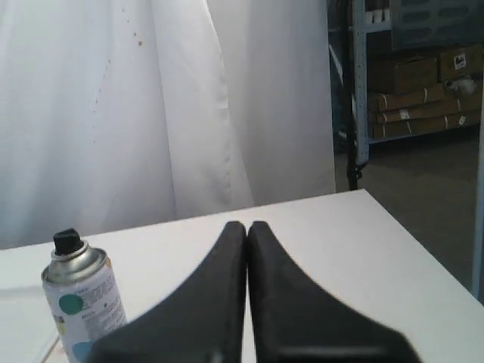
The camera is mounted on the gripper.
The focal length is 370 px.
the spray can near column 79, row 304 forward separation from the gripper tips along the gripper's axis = 7 inches
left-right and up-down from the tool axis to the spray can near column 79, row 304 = Left by 6 inches; down by 6 inches
